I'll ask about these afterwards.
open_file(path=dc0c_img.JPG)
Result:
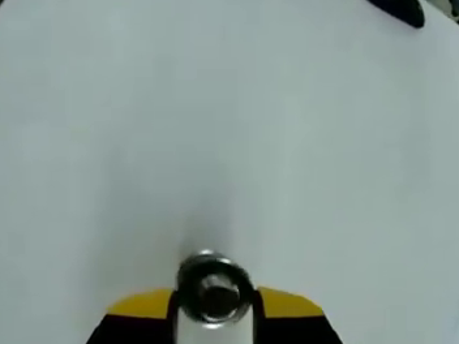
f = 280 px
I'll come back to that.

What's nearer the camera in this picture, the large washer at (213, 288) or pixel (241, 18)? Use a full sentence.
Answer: Checking the large washer at (213, 288) against pixel (241, 18), the one with less depth is the large washer at (213, 288).
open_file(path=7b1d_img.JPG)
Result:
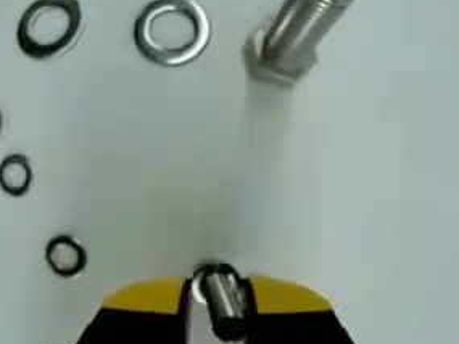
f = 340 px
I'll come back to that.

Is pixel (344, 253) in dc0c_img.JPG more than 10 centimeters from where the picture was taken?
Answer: yes
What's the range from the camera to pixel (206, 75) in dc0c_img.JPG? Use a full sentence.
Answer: The distance from the camera to pixel (206, 75) in dc0c_img.JPG is 20 centimeters.
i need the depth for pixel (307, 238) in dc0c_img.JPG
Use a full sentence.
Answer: Measured from the camera, pixel (307, 238) in dc0c_img.JPG is 19 centimeters away.
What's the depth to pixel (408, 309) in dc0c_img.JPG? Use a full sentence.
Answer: Pixel (408, 309) in dc0c_img.JPG appears at a camera distance of 19 centimeters.
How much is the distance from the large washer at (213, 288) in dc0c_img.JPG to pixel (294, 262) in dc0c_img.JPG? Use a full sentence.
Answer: As the crow flies, the large washer at (213, 288) in dc0c_img.JPG to pixel (294, 262) in dc0c_img.JPG is 9 centimeters.
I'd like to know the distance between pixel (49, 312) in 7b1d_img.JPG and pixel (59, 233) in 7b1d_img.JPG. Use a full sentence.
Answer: The estimated distance from pixel (59, 233) in 7b1d_img.JPG to pixel (49, 312) in 7b1d_img.JPG is 4 centimeters.
